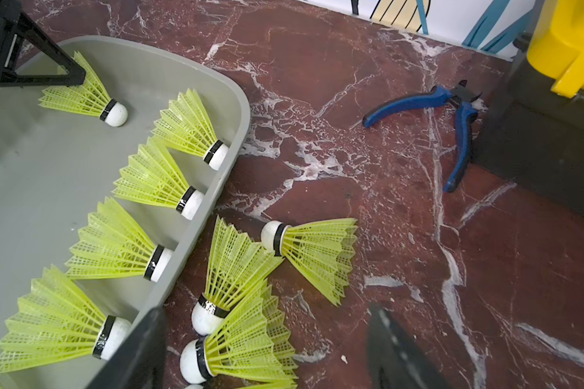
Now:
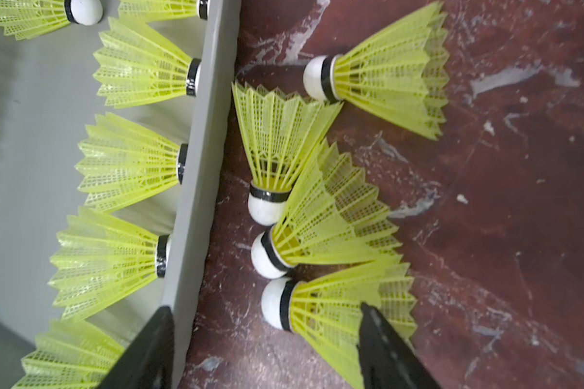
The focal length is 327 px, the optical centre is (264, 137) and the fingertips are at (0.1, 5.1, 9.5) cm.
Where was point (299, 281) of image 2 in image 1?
out of view
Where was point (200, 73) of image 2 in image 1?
[199, 200]
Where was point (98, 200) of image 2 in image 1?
[77, 264]
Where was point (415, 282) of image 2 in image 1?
out of view
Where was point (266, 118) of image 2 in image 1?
[235, 248]
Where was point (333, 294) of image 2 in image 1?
out of view
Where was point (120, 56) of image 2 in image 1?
[145, 164]
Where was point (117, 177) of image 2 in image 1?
[103, 251]
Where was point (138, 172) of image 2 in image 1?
[119, 253]
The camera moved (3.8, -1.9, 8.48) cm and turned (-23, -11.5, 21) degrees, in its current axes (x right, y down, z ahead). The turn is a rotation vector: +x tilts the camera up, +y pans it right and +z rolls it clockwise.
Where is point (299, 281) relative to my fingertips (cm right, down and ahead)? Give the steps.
Same point in image 1: out of view, so can't triangulate
Depth by eye ≈ 18.6 cm
Right of the camera ≈ 2.0 cm
Down from the camera ≈ 7.7 cm
From the fingertips = (right, down, depth) - fingertips = (2.0, 7.7, 18.6) - (0.1, 5.1, 9.5) = (1.9, 2.6, 9.1) cm
Would closing now pinch that exact spot? no
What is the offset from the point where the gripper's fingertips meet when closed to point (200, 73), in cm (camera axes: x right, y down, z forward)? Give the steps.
Same point in image 1: (199, 200)
Lens distortion: small
With the camera's turn undone = (199, 200) rotated by (23, 11.5, -21) degrees = (267, 76)
Shift in x = 267 - 200 = 67 px
Pixels from centre = 267 - 264 = 3 px
Depth = (focal length * move right - pixels from centre * move ahead) / shift = (327 * 3.8 - 3 * 8.48) / 67 = (1242.6 - 25.44) / 67 = 1217.16 / 67 = 18.2 cm
Right of the camera ≈ -3.5 cm
Down from the camera ≈ -3.3 cm
From the fingertips = (right, down, depth) - fingertips = (-3.5, -3.3, 18.2) - (0.1, 5.1, 9.5) = (-3.6, -8.4, 8.7) cm
Would closing now pinch that exact spot? no
